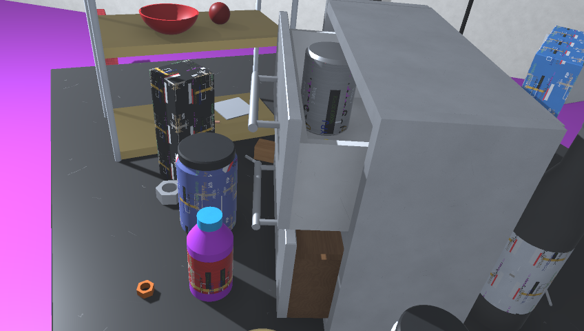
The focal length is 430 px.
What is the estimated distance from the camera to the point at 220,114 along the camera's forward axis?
922mm

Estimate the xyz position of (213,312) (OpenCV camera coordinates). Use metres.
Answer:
(-0.099, 0.186, 0.539)

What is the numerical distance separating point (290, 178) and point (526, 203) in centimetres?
22.1

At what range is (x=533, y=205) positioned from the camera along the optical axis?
465mm

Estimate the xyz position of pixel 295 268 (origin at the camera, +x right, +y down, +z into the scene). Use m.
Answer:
(0.003, 0.114, 0.473)

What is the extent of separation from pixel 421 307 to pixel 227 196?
0.310 metres

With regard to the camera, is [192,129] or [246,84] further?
[246,84]

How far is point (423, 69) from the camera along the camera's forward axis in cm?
43.3

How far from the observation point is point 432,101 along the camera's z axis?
372 millimetres

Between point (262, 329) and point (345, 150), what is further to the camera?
point (262, 329)

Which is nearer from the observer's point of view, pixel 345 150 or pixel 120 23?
pixel 345 150

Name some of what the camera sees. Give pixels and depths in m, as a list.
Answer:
- bottle (210, 256): 0.504 m
- can (326, 89): 0.548 m
- nut (167, 192): 0.689 m
- box (180, 108): 0.645 m

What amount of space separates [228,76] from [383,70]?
762mm

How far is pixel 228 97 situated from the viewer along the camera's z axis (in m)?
0.990

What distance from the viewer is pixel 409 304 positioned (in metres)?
0.475

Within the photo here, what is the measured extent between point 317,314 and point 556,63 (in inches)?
17.27

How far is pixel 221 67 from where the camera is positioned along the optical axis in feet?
3.843

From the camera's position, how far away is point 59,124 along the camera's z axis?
861 millimetres
